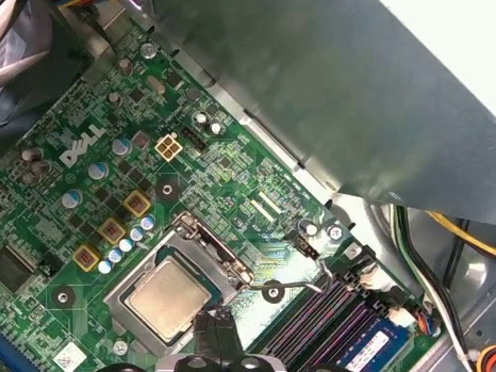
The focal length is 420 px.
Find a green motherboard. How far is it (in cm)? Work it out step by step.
Position in the image: (137, 150)
Opposite edges: (19, 353), (249, 132)
Size in pixels = sqrt((249 - 19)^2 + (353 - 132)^2) = 319 px
True size ≈ 16.2 cm
Depth = focal length * true size / size in pixels = 420 * 16.2 / 319 = 21.3 cm
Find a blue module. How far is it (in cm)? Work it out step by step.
Position in the image: (379, 344)
Opposite edges: (359, 336), (388, 363)
Size in pixels = sqrt((388 - 359)^2 + (363 - 336)^2) = 40 px
True size ≈ 1.9 cm
Depth = focal length * true size / size in pixels = 420 * 1.9 / 40 = 19.9 cm
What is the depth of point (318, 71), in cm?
11.8
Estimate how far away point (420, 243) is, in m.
0.229
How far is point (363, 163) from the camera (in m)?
0.149
